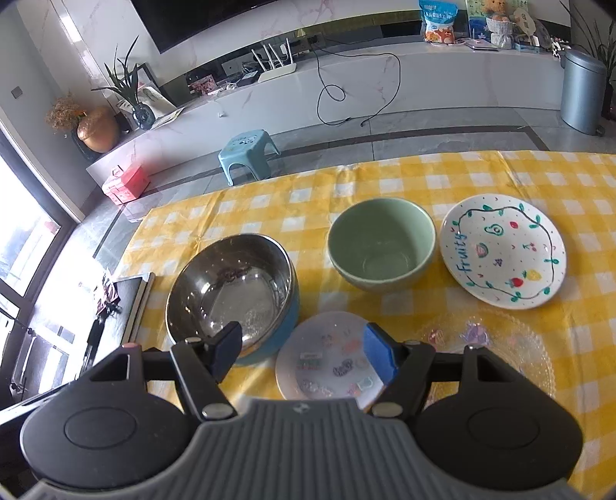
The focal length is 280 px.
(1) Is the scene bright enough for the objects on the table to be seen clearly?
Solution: Yes, the scene is well lit and the objects on the table are clearly visible.
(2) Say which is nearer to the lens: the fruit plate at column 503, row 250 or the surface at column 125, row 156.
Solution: The fruit plate at column 503, row 250
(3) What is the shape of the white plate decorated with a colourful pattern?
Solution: The decorated white plate is round.
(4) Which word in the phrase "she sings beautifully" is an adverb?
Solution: Beautifully
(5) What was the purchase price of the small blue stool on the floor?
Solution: The photo cannot show its price.
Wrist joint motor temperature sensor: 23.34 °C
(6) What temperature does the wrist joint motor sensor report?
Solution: 23.34 °C
